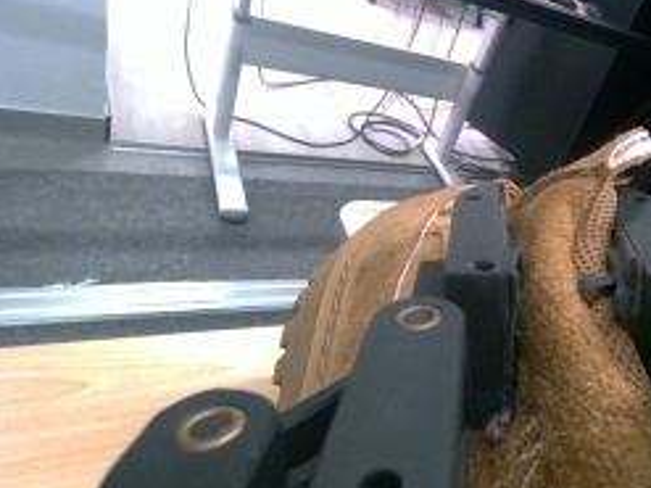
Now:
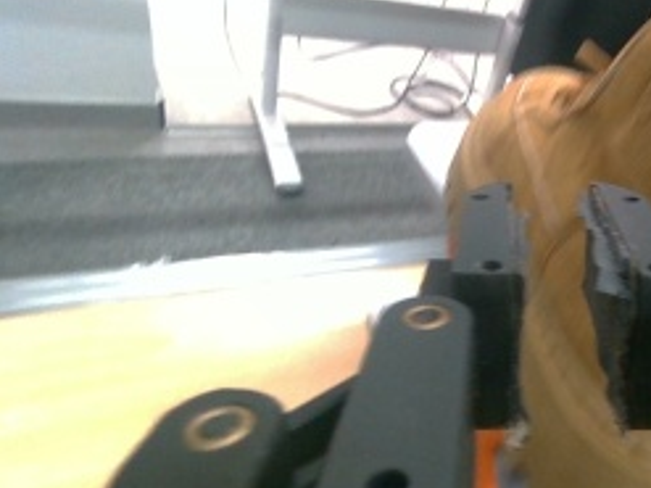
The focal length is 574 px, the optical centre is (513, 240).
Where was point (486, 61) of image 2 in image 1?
[444, 107]
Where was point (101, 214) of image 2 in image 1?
[28, 228]
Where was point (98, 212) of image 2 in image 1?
[25, 225]
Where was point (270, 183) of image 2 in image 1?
[214, 208]
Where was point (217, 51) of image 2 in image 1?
[174, 69]
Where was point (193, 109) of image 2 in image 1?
[142, 126]
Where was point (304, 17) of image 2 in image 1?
[266, 48]
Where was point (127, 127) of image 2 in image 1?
[68, 140]
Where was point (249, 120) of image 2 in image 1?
[199, 142]
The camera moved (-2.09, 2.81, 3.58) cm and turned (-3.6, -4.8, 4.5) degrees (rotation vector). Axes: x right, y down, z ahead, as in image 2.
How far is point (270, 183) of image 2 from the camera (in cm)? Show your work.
Match in image 1: (214, 208)
Lens distortion: small
Corrected for the turn = (214, 208) rotated by (3.6, 4.8, -4.5) degrees = (269, 195)
Parallax in y = 195 - 183 = 12 px
Pixels from centre = 195 - 240 = -45 px
Depth = (focal length × move down - pixels from centre × move ahead) / parallax = (574 × 2.81 - (-45) × 3.58) / 12 = (1612.94 - (-161.1)) / 12 = 1774.04 / 12 = 147.8 cm
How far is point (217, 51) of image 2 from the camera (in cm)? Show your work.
Match in image 1: (174, 69)
Lens distortion: small
Corrected for the turn = (174, 69) rotated by (3.6, 4.8, -4.5) degrees = (217, 63)
Parallax in y = 63 - 51 = 12 px
Pixels from centre = 63 - 240 = -177 px
Depth = (focal length × move down - pixels from centre × move ahead) / parallax = (574 × 2.81 - (-177) × 3.58) / 12 = (1612.94 - (-633.66)) / 12 = 2246.6 / 12 = 187.2 cm
